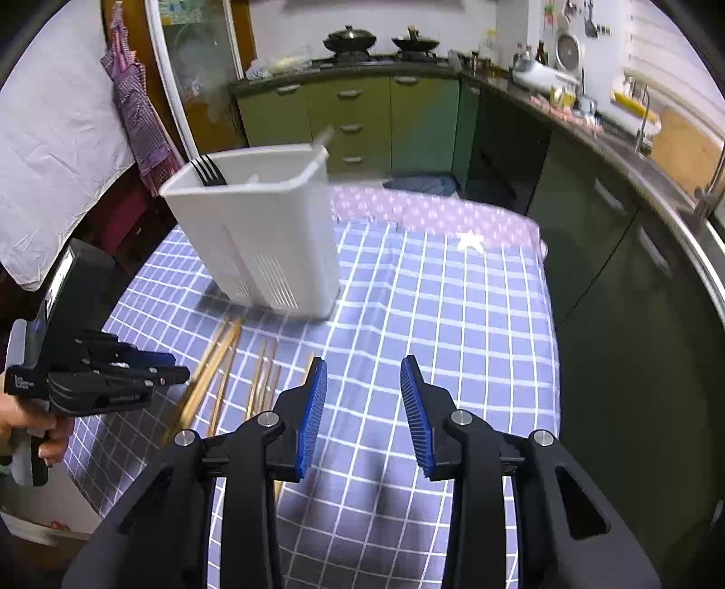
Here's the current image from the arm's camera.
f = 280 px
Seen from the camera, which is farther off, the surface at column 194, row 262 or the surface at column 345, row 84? The surface at column 345, row 84
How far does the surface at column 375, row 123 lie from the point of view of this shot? 1.414 m
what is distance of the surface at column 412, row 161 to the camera 1.646 m
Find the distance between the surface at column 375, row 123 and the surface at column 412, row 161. 0.368 m
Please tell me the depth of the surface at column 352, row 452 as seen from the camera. 0.208 m
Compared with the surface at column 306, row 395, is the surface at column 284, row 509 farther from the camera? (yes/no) Yes
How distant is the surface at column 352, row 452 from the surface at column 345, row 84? 1.640 m
